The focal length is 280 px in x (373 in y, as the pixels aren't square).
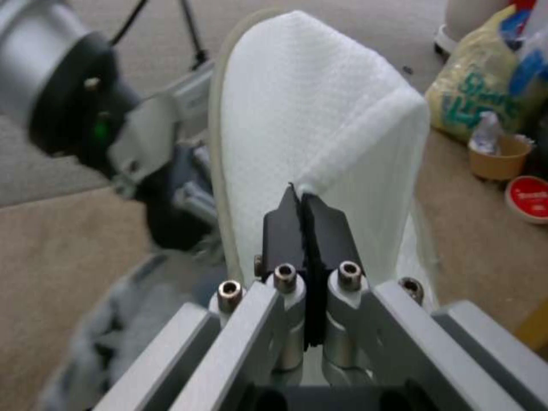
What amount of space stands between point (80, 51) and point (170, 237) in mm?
91

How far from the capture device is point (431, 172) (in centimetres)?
83.7

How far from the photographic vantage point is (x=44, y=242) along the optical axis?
586 mm

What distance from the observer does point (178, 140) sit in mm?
171

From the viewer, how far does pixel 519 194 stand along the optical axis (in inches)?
29.74

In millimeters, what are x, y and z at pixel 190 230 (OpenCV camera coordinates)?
(-53, 12, 173)

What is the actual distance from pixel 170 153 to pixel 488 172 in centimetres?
94.0

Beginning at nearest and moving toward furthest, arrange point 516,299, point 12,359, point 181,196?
point 181,196, point 12,359, point 516,299

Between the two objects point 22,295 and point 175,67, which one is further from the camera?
point 175,67

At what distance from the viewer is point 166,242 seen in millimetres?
171

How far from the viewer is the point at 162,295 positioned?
18.3 cm

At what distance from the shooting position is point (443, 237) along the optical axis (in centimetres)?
67.8

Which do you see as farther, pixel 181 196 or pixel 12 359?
pixel 12 359

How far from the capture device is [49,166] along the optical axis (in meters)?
0.719

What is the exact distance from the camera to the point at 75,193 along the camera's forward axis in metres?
0.684

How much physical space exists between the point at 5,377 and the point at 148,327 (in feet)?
1.490

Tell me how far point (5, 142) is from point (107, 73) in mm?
906

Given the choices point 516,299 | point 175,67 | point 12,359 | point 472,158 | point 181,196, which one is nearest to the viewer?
point 181,196

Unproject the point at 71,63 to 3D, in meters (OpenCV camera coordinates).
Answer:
(-0.109, -0.057, 0.146)

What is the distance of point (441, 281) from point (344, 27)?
1.390m

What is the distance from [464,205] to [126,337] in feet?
2.800

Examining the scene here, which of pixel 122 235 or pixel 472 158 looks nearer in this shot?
pixel 122 235

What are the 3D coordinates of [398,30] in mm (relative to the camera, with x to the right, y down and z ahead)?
(778, -826, 1723)
